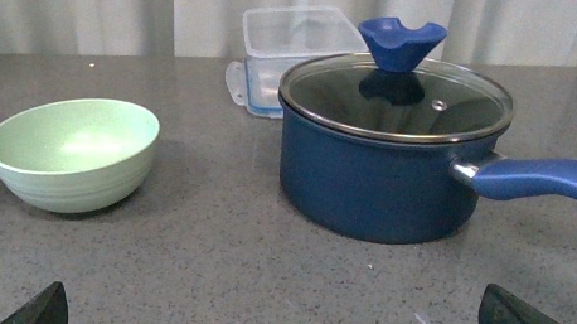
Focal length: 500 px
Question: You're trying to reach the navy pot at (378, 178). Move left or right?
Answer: right

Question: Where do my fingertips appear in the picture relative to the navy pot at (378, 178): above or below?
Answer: below

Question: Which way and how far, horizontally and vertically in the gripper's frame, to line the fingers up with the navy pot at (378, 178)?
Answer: 0.092 m right; 0.089 m down

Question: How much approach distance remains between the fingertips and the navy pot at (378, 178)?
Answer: 0.206 m

